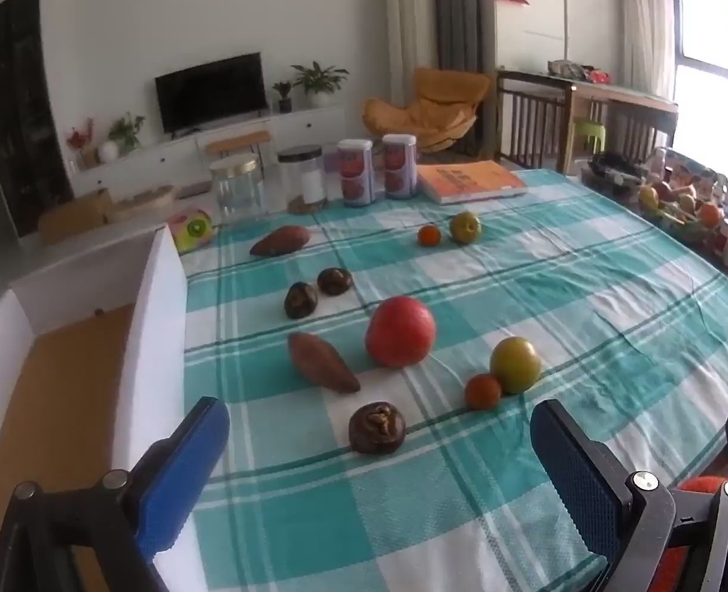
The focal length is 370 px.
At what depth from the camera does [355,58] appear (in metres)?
2.587

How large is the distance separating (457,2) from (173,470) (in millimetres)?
3000

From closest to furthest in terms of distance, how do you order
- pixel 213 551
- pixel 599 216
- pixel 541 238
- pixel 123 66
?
pixel 213 551 → pixel 541 238 → pixel 599 216 → pixel 123 66

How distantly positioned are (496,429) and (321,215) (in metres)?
0.492

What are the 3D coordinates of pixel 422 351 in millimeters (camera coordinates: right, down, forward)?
(53, 50, 333)

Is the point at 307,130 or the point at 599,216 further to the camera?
the point at 307,130

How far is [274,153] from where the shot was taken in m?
2.690

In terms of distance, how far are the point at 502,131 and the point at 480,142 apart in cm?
21.8

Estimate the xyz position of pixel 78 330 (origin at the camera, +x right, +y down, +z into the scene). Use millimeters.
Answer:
(-428, 51, 430)

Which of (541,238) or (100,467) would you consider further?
(541,238)

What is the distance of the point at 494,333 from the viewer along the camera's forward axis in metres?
0.384

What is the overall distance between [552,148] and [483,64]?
2.650ft

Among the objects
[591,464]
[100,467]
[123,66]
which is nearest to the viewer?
[591,464]

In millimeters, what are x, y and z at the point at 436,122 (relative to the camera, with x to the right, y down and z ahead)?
(421, -1025, 1981)

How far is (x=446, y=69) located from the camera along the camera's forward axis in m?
2.424

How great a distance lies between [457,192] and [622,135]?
308.0 centimetres

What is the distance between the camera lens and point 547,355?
348 millimetres

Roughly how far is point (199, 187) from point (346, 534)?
109.56 inches

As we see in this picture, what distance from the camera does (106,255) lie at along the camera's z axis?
427 millimetres

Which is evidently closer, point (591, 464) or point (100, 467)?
point (591, 464)

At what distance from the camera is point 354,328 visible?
0.408 m

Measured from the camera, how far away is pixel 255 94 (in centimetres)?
252.0

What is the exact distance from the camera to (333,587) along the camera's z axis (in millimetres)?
193
